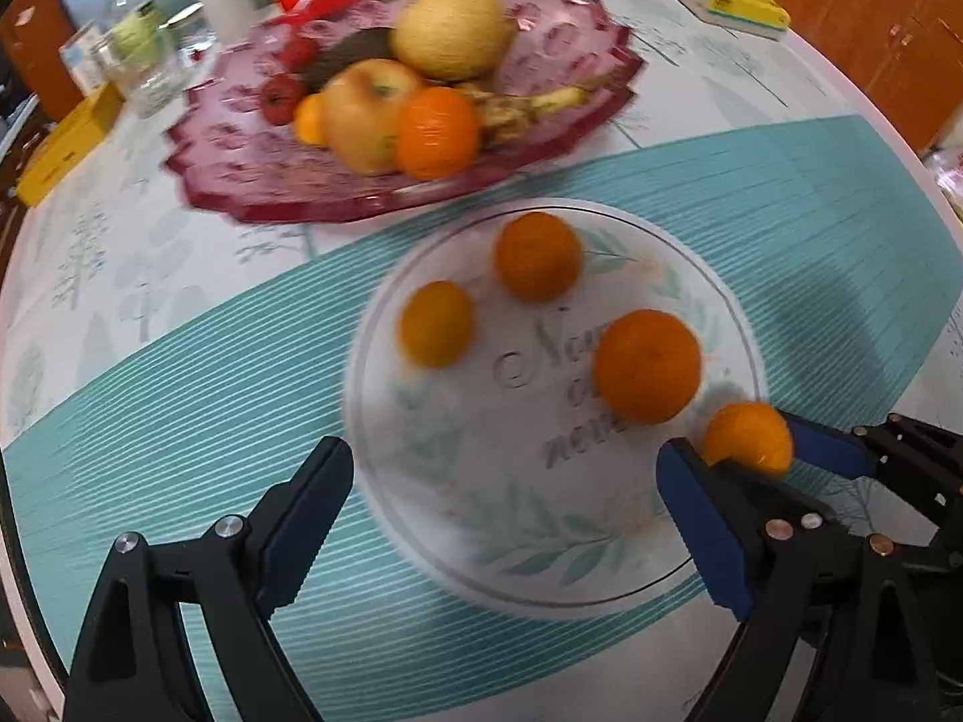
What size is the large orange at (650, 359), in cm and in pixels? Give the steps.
Physical size ≈ 4.5 cm
Endpoints: (630, 421), (666, 312)
Size in pixels = √((666 - 630)² + (421 - 312)²) = 115 px
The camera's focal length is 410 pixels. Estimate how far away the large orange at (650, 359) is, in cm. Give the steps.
Distance from the camera = focal length · physical size / size in pixels = 410 · 4.5 / 115 = 16.0 cm
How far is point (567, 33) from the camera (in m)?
0.214
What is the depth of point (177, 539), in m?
0.142
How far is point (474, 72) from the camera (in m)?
0.196
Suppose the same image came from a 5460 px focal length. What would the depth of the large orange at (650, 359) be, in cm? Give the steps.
Distance from the camera = focal length · physical size / size in pixels = 5460 · 4.5 / 115 = 213.7 cm
